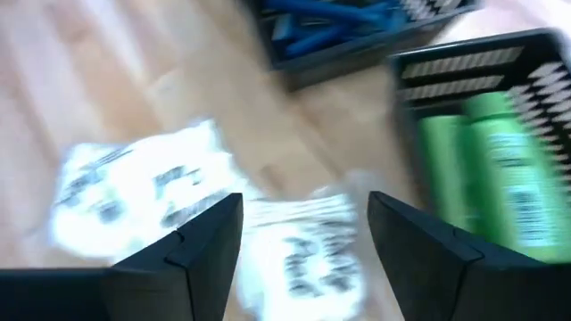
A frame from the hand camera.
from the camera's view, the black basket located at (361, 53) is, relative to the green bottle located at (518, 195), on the left.
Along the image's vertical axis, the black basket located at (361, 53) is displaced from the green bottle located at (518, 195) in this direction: up.
